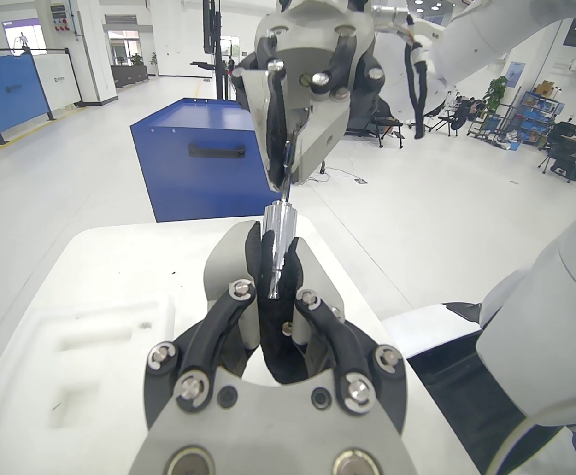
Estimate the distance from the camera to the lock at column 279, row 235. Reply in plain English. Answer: The image puts the lock at column 279, row 235 at a depth of 0.112 m.
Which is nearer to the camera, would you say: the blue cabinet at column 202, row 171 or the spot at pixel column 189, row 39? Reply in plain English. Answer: Of the two, the blue cabinet at column 202, row 171 and the spot at pixel column 189, row 39, the one nearest the camera is the blue cabinet at column 202, row 171.
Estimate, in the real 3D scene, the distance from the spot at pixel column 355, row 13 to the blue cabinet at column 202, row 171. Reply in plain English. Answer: From the spot at pixel column 355, row 13 to the blue cabinet at column 202, row 171 it is 0.526 m.
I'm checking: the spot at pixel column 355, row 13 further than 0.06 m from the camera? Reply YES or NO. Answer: YES.
